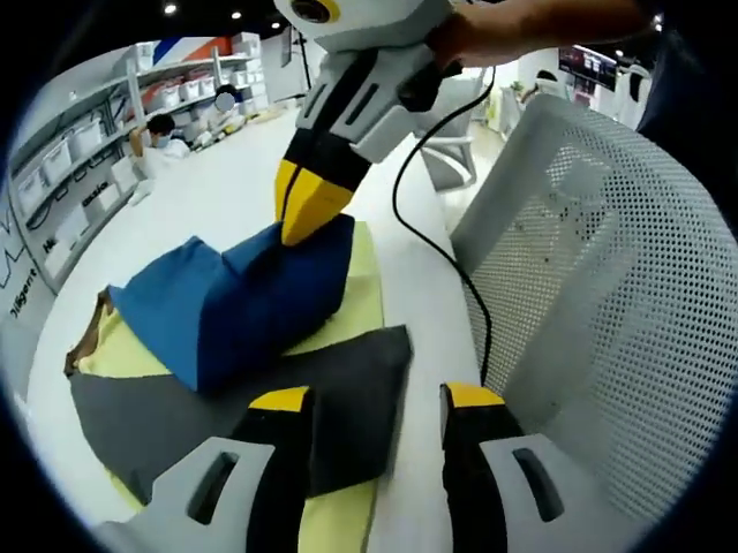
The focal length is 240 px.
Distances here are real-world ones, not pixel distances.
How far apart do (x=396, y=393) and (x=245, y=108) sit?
442.6 centimetres

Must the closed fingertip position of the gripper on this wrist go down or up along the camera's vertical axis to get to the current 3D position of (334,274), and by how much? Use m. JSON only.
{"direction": "up", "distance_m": 0.051}

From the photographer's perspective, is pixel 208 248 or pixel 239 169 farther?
pixel 239 169

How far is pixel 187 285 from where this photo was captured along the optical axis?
0.21 m

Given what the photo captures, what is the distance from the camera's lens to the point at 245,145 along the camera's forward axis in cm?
67.0

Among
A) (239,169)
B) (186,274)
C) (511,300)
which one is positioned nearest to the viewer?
(511,300)

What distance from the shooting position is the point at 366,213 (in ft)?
0.87

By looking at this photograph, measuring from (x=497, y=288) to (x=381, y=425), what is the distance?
0.12 metres

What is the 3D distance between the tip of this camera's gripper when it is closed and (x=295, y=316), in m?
0.06

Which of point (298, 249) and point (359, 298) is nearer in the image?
point (298, 249)

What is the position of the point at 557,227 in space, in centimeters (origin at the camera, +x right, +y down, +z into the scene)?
(11.2, -2.9, 11.7)

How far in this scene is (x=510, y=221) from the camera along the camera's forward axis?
16.2cm

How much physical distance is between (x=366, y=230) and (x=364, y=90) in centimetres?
15.1

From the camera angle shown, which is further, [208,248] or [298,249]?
[208,248]

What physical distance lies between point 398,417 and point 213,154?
1.00 m

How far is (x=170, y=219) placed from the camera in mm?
350

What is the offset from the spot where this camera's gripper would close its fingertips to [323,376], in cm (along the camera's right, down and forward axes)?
(-2.9, 1.3, 1.9)

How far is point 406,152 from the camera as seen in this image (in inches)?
15.92

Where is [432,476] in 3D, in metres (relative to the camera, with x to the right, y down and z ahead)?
(0.032, 0.109, 0.097)

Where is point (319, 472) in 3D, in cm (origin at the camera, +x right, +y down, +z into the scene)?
(-2.9, 10.7, 9.8)

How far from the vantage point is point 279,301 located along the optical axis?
0.442 ft

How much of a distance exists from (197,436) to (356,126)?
0.696ft

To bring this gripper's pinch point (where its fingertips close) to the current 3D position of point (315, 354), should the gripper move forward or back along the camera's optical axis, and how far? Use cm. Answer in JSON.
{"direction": "forward", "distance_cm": 3.0}

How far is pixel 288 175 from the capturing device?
4.96 inches

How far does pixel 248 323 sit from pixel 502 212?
0.20 m

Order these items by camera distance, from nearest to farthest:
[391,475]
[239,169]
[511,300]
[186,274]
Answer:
[391,475]
[511,300]
[186,274]
[239,169]

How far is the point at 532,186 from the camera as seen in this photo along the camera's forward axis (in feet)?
0.46
